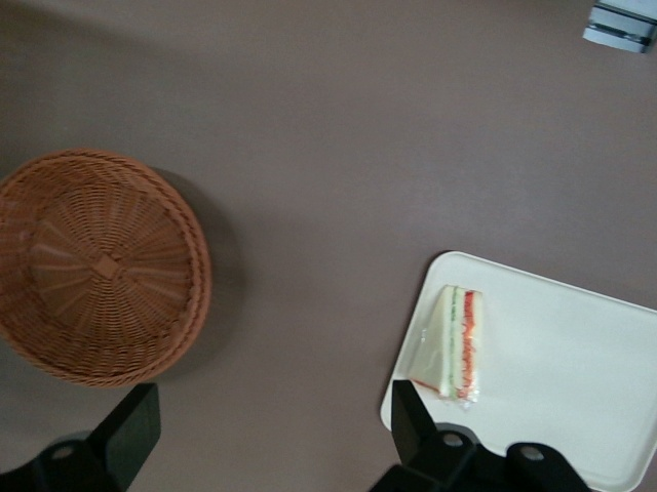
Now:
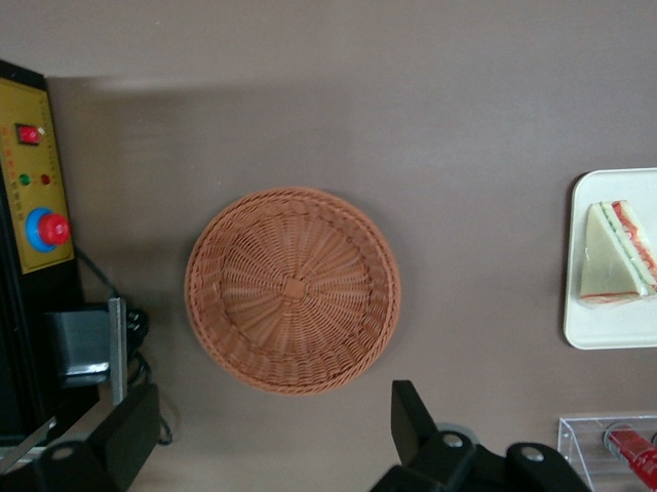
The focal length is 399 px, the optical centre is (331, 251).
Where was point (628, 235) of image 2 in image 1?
[463, 328]
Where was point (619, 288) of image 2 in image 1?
[430, 381]
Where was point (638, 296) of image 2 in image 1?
[438, 395]
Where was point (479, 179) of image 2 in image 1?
[339, 220]
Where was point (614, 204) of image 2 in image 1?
[468, 292]
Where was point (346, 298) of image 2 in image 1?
[161, 296]
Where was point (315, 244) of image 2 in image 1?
[144, 227]
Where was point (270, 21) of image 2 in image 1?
out of view
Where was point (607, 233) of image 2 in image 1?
[444, 319]
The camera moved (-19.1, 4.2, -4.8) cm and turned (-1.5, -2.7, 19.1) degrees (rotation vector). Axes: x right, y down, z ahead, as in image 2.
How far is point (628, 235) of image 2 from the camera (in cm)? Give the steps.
Match in image 1: (463, 328)
Lens distortion: small
Corrected for the turn = (463, 328) rotated by (1.5, 2.7, -19.1) degrees = (500, 268)
Parallax in x = 500 - 628 = -128 px
Pixels from centre = 500 - 331 = 169 px
Depth = (focal length * move right - pixels from centre * move ahead) / parallax = (399 * (-19.1) - 169 * (-4.8)) / (-128) = (-7620.9 - (-811.2)) / (-128) = -6809.7 / (-128) = 53.2 cm
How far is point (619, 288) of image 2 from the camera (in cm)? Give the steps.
Match in image 1: (430, 381)
Lens distortion: small
Corrected for the turn = (430, 381) rotated by (1.5, 2.7, -19.1) degrees = (485, 329)
Parallax in x = 485 - 619 = -134 px
Pixels from centre = 485 - 331 = 154 px
Depth = (focal length * move right - pixels from centre * move ahead) / parallax = (399 * (-19.1) - 154 * (-4.8)) / (-134) = (-7620.9 - (-739.2)) / (-134) = -6881.7 / (-134) = 51.4 cm
